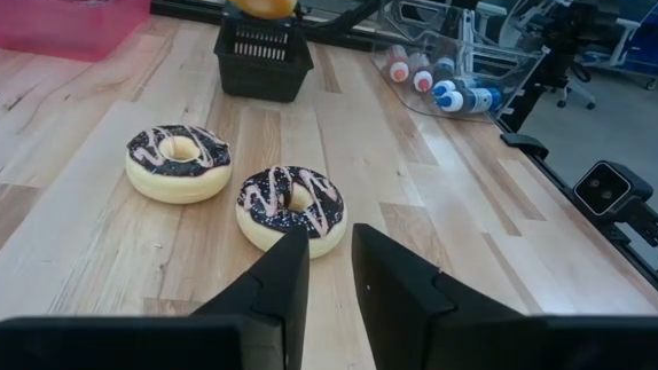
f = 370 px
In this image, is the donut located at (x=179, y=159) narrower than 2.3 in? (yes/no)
no
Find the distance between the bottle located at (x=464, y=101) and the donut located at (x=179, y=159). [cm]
I get 40.3 cm.
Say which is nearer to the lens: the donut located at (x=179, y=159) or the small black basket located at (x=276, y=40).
The donut sits closer.
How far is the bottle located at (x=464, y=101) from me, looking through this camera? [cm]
The bottle located at (x=464, y=101) sits about 51.6 cm away.
